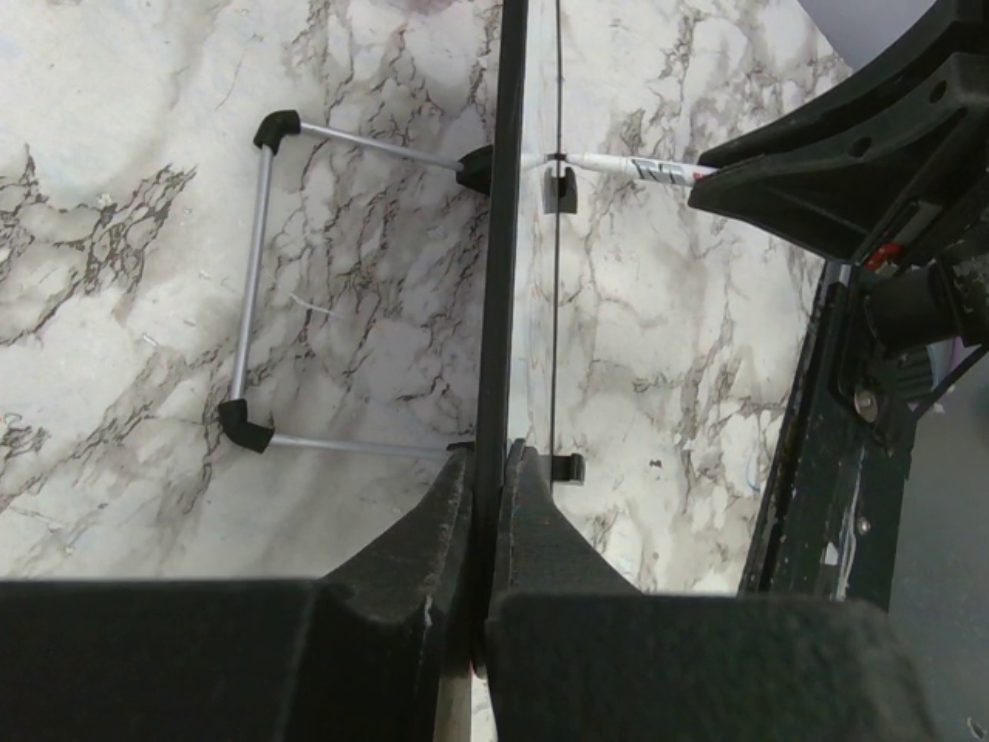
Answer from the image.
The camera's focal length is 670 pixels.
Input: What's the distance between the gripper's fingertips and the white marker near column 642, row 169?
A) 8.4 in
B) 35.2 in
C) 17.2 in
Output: A
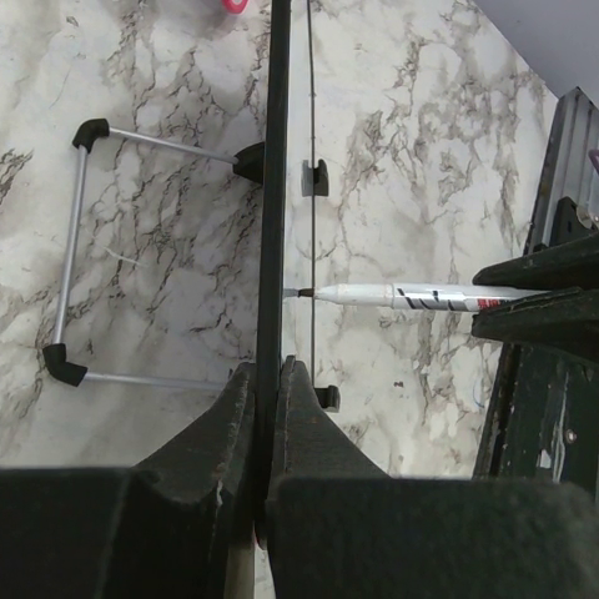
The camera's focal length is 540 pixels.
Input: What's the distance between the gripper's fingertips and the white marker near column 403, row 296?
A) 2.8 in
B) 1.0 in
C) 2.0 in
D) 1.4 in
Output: A
